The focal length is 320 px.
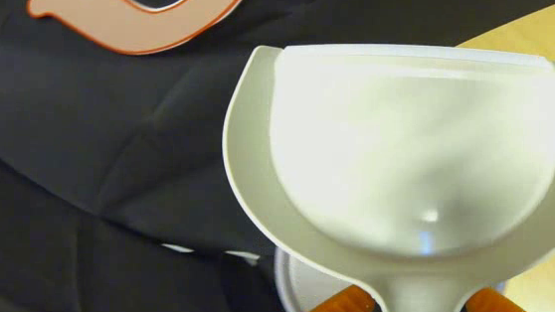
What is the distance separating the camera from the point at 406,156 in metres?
0.15

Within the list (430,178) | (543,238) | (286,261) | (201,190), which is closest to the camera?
(543,238)

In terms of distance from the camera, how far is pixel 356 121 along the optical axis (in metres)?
0.17

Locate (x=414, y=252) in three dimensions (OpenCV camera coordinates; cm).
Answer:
(6.3, 5.5, 13.8)

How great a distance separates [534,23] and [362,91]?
24.10 inches

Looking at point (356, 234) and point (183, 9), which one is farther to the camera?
point (183, 9)

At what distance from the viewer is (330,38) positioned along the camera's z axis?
1.299 feet

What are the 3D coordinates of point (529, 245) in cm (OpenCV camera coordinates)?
(10.3, 4.7, 9.9)

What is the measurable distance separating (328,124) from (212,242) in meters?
0.73

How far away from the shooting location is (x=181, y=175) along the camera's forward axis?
59.6cm

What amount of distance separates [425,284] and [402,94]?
0.359 feet

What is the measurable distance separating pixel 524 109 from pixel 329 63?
113mm

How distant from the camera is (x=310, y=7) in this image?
1.156ft

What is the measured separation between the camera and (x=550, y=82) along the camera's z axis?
0.12 meters

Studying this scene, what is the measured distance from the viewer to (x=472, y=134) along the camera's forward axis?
14.0 centimetres

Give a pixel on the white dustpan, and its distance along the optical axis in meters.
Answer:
(412, 154), 0.152 meters

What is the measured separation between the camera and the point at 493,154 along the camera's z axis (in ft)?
0.44

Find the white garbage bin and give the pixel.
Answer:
(287, 283)

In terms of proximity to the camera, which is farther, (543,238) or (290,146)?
(290,146)
